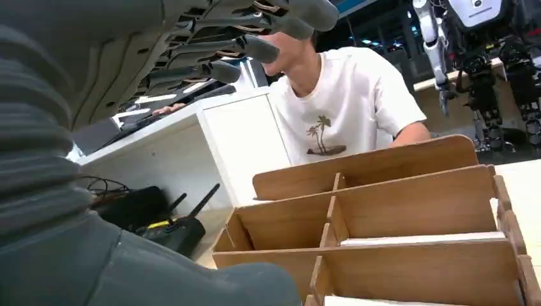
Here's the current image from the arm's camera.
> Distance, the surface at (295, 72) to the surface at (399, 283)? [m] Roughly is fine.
0.68 meters
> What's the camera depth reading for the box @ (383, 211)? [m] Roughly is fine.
0.20 meters
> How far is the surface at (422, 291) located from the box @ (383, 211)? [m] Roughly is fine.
0.06 meters
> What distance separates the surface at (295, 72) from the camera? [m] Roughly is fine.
0.77 meters
